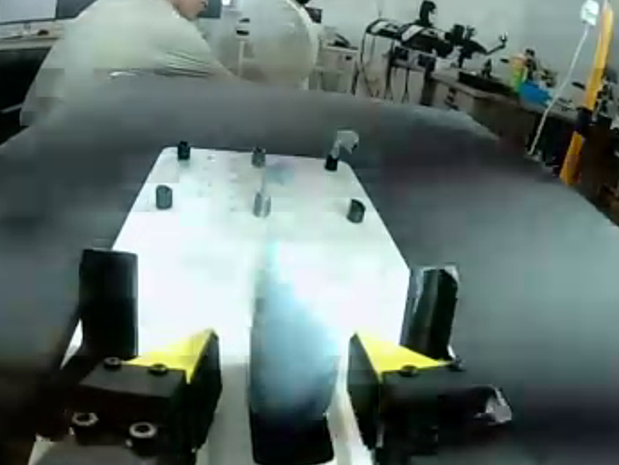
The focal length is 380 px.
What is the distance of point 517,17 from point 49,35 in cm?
327.9

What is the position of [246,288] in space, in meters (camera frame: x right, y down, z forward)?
(-0.028, 0.026, 0.170)

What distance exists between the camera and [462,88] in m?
1.460

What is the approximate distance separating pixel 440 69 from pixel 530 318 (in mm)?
1813

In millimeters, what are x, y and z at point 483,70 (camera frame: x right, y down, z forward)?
(1254, -1098, 2289)

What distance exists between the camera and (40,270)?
0.509 feet

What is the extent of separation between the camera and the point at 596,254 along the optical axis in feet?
0.878

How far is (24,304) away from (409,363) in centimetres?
16.0

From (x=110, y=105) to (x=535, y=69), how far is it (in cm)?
262.1

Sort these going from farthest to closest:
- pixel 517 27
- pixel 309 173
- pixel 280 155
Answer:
pixel 517 27 → pixel 280 155 → pixel 309 173

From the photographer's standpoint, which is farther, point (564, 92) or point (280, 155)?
point (564, 92)

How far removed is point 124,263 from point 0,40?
2.420 m

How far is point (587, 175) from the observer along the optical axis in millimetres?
1701

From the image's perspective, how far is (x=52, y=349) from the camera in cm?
12.2

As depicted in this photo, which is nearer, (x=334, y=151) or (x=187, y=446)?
(x=187, y=446)

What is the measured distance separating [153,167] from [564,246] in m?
0.346

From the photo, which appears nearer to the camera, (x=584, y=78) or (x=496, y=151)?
(x=496, y=151)

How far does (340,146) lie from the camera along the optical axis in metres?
0.299

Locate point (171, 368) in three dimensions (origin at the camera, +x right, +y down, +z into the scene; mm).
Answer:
(-33, 34, 84)

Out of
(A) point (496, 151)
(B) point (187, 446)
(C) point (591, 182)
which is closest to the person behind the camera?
(B) point (187, 446)

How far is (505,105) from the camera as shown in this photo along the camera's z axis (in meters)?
1.411

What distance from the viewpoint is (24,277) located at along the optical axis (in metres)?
0.148

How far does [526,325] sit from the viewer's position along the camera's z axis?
181 millimetres
